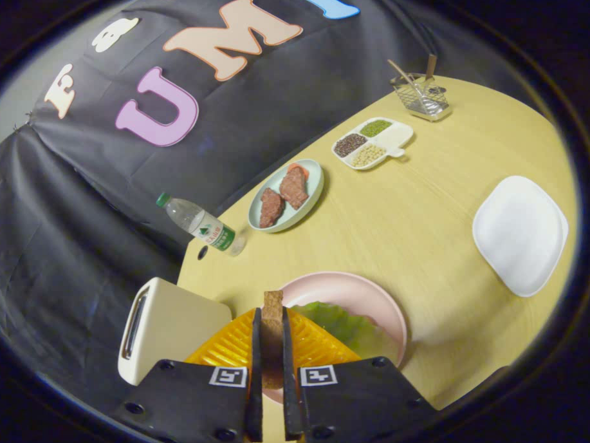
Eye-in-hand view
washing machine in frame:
0
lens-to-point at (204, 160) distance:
657 mm
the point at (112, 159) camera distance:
551 mm
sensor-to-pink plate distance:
213 mm
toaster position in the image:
(166, 328)
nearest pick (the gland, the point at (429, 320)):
not in the image
